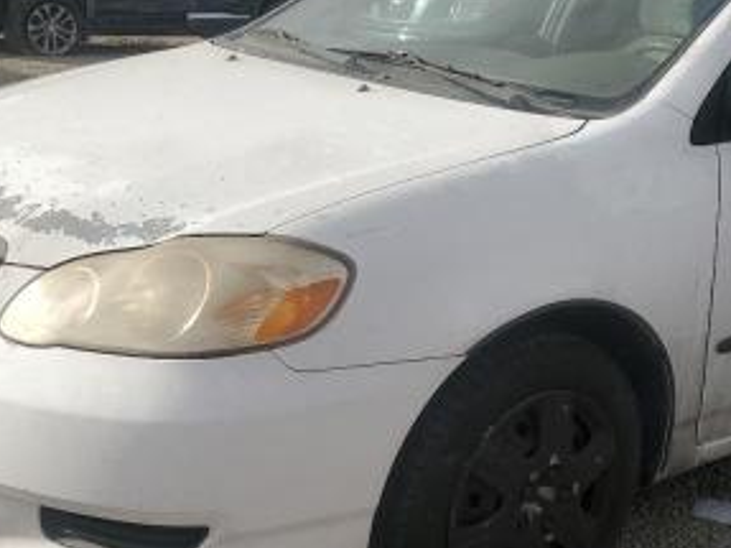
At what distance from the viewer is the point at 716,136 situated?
2.94m

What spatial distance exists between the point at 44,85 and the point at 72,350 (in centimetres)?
134

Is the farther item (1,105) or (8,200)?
(1,105)

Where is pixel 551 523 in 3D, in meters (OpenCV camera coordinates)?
(0.40, 0.53, 2.80)

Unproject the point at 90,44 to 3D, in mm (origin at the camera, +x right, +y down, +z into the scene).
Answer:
(-2919, -2440, 14741)

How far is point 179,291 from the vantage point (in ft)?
7.83

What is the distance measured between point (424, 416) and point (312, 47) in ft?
4.83

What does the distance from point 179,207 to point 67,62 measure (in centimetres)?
1050

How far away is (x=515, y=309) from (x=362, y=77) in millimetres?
956

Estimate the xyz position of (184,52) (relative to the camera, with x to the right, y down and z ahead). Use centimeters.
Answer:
(-51, -63, 389)

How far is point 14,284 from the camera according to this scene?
252 cm

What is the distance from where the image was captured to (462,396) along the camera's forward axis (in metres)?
2.54

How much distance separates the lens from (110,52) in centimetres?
1428

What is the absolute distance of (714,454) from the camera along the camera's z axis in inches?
125

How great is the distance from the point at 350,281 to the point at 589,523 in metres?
0.88

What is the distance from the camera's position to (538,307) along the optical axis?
2605 mm

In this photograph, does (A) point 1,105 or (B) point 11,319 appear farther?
(A) point 1,105

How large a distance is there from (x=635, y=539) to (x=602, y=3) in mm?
1364

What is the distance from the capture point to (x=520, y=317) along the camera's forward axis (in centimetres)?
258

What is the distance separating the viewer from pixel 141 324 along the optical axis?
2.38 m
